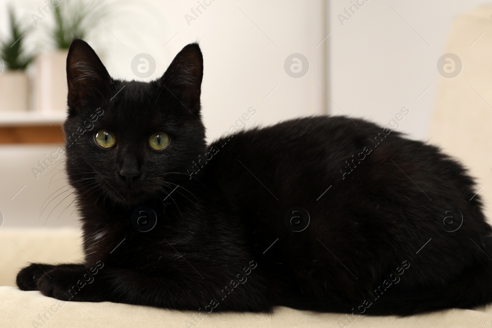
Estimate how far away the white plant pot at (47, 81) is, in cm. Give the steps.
Edge pixels: (50, 52), (50, 112)
Physical size ≈ 29.2 cm
Apparent size = 112 - 52 = 60 px
Focal length ≈ 460 px
Distance from the camera = focal length * physical size / apparent size = 460 * 29.2 / 60 = 223.9 cm
